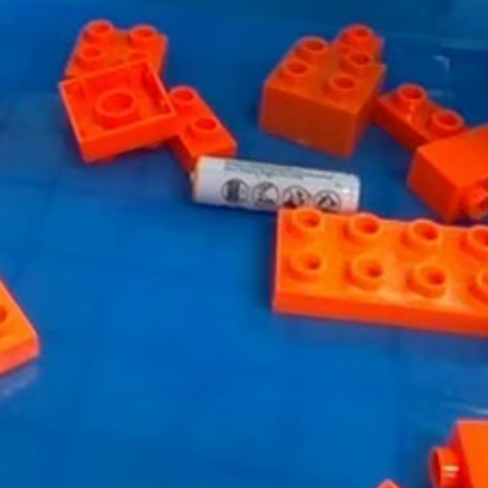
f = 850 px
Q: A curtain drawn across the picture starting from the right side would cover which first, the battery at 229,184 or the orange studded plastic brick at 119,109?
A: The battery.
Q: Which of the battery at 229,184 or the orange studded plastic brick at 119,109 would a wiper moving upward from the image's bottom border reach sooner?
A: The battery.
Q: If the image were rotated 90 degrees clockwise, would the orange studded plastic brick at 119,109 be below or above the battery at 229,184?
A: Above.
